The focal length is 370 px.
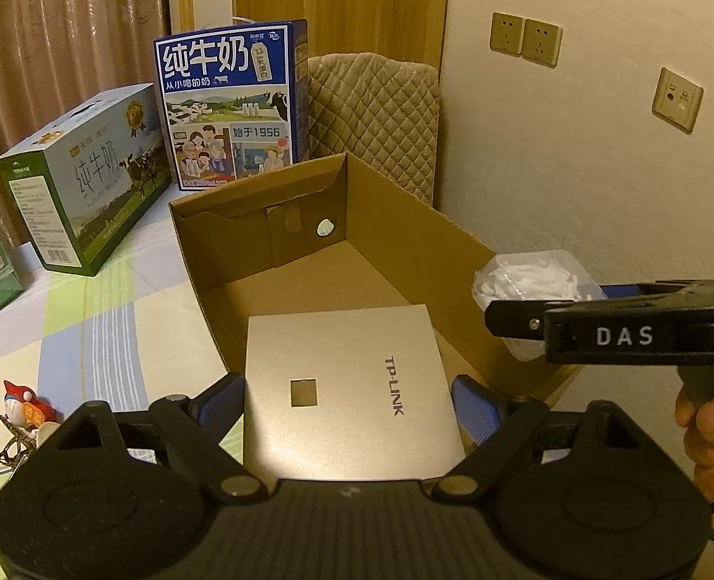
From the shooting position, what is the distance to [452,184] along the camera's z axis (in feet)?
3.05

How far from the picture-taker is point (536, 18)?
0.52m

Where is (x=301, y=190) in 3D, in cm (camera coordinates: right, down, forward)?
(-6.2, -11.1, 40.4)

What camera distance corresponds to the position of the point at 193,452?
69 millimetres

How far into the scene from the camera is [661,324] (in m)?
0.09

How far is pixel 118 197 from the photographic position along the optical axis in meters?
0.47

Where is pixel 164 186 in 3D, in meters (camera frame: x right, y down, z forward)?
(-0.348, -0.187, 0.590)

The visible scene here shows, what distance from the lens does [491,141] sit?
77.1 cm

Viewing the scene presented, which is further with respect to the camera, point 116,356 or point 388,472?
point 116,356

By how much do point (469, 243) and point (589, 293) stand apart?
0.12 m

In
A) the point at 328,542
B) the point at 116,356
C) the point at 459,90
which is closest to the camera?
the point at 328,542

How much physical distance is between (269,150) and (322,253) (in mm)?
198

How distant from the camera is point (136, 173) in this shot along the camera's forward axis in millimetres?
500

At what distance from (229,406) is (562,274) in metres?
0.19

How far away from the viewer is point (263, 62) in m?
0.43

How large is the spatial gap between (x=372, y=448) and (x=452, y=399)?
38mm

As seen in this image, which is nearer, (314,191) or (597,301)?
(597,301)

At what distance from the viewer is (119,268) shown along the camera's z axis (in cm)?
44.5

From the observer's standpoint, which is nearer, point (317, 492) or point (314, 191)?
point (317, 492)

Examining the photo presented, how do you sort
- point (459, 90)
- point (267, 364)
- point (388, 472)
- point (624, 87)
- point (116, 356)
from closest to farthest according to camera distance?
point (388, 472)
point (267, 364)
point (116, 356)
point (624, 87)
point (459, 90)

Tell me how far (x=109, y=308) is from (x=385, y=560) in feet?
1.54

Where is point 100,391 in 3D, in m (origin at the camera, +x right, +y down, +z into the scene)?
(-0.267, 0.106, 0.311)

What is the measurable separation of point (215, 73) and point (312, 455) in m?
0.53
